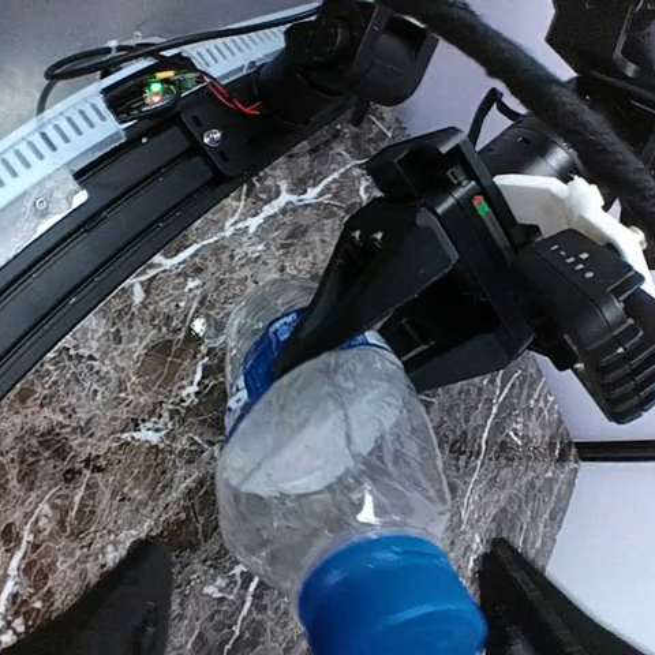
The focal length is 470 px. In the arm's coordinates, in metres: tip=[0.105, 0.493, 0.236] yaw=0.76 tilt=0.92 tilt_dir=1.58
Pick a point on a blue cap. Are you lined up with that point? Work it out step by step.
Blue cap: at (388, 594)
Spot straight below the gripper: (327, 565)
Gap right in the image ≈ -0.009 m (measured parallel to the ground, though from here the point appears right of the landing spot)
Gap up in the image ≈ 0.003 m
Image right, in the arm's axes = (cos(yaw), sin(yaw)) = (cos(0.76), sin(0.76)) = (0.725, 0.689)
Image up, in the arm's axes = (-sin(yaw), cos(yaw)) = (-0.689, 0.725)
Move = gap right × image right + gap up × image up = -0.009 × (0.725, 0.689) + 0.003 × (-0.689, 0.725) = (-0.009, -0.004) m
Target = tip + move = (0.105, 0.493) + (-0.009, -0.004) = (0.096, 0.489) m
Distance to move = √((-0.009)² + (-0.004)²) = 0.010 m
Lined up (within 0.02 m)? 0.010 < 0.02, so yes
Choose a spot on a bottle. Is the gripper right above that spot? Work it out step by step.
Bottle: at (358, 565)
Spot straight below the gripper: (327, 565)
Gap right in the image ≈ -0.009 m (measured parallel to the ground, though from here the point appears right of the landing spot)
Gap up in the image ≈ 0.008 m
Image right, in the arm's axes = (cos(yaw), sin(yaw)) = (cos(0.76), sin(0.76)) = (0.725, 0.689)
Image up, in the arm's axes = (-sin(yaw), cos(yaw)) = (-0.689, 0.725)
Move = gap right × image right + gap up × image up = -0.009 × (0.725, 0.689) + 0.008 × (-0.689, 0.725) = (-0.012, 0.000) m
Target = tip + move = (0.105, 0.493) + (-0.012, 0.000) = (0.093, 0.493) m
Distance to move = √((-0.012)² + 0.000²) = 0.012 m
Lined up (within 0.02 m)? 0.012 < 0.02, so yes
